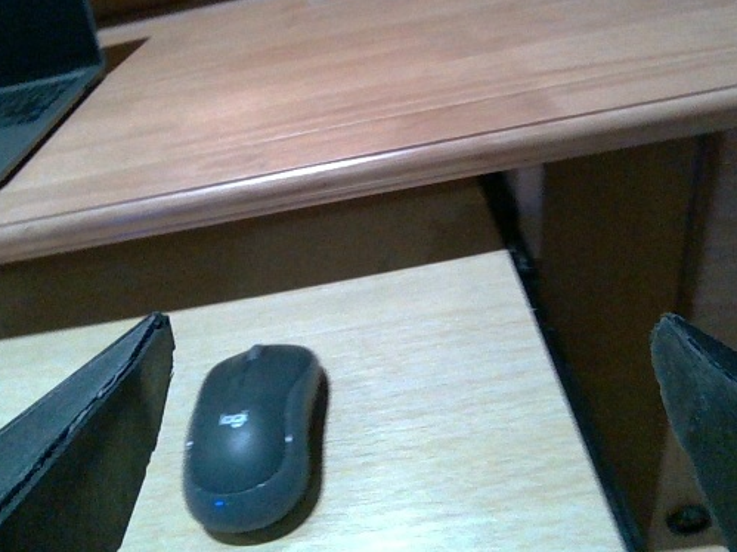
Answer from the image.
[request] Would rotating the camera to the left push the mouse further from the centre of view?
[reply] no
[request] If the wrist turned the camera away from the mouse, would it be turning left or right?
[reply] right
